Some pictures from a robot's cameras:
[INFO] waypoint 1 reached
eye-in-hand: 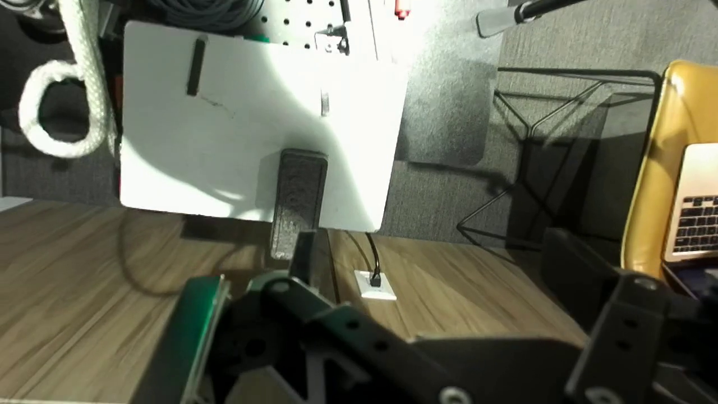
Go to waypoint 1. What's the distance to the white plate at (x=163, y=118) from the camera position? 17.4 inches
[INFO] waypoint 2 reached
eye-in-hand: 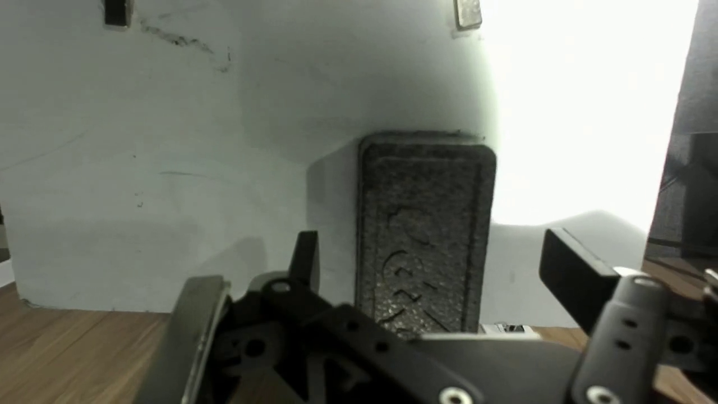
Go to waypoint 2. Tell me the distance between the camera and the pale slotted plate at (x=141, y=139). 7.2 inches
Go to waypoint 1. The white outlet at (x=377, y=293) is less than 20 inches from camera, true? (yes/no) no
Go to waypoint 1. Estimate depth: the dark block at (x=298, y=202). 18.2 inches
